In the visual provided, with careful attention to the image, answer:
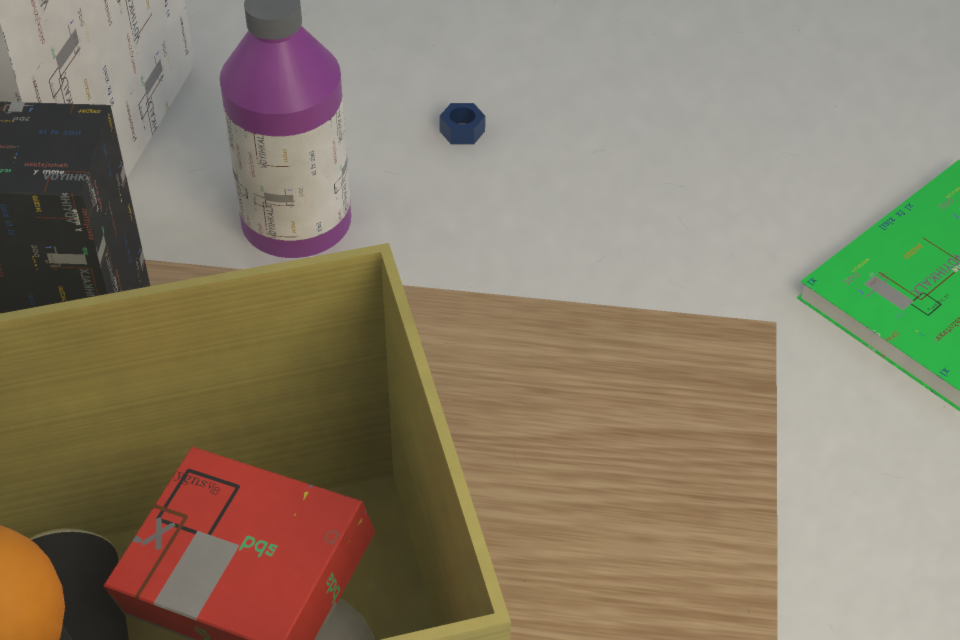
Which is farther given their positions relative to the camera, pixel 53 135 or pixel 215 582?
pixel 53 135

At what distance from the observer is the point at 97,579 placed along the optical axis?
2.314 ft

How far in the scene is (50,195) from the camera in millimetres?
705

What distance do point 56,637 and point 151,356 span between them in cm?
13.6

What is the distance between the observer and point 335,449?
0.774 meters

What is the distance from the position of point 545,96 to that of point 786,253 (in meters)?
0.202

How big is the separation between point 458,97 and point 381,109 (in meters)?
0.052

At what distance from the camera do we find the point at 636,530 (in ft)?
2.575

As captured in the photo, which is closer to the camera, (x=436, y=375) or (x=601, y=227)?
(x=436, y=375)

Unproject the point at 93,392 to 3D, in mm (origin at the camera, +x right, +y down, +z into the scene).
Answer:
(-176, 33, 696)

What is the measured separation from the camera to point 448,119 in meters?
0.980

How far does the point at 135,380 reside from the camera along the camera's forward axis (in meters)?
0.698

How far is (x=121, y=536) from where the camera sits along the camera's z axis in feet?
2.546

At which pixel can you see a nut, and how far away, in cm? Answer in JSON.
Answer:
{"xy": [459, 130], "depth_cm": 97.5}

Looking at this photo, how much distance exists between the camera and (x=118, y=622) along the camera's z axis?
700 millimetres

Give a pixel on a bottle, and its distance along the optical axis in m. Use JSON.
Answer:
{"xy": [286, 134], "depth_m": 0.843}

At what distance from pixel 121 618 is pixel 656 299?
1.185 ft

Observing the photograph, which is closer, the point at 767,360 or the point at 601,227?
the point at 767,360

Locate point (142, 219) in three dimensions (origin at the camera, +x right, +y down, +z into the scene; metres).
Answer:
(-0.207, -0.062, 0.935)
